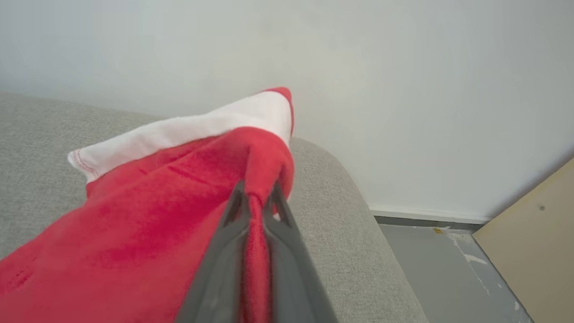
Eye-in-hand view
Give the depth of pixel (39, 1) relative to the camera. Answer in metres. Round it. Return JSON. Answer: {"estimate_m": 0.29}
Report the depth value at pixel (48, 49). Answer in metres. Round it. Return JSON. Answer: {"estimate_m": 0.33}
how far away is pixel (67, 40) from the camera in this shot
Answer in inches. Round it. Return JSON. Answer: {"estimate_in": 13}
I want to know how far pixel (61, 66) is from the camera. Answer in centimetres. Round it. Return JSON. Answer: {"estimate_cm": 35}
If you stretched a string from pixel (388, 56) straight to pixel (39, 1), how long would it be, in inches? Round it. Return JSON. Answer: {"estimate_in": 20}
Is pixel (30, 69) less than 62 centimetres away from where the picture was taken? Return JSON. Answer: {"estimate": true}
